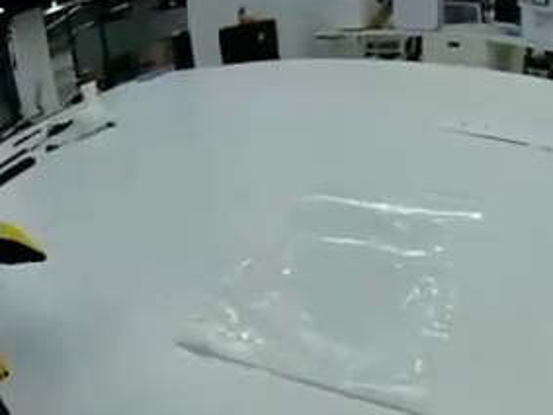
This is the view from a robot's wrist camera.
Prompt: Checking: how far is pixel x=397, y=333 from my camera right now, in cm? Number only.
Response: 22.9

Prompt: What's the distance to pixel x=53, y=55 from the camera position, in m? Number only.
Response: 4.725

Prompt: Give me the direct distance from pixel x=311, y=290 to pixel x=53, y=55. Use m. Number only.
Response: 5.844

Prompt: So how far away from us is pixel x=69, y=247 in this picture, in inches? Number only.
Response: 16.2

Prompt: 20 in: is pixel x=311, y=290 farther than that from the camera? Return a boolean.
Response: False

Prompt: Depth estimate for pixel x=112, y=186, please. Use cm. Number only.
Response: 54.3

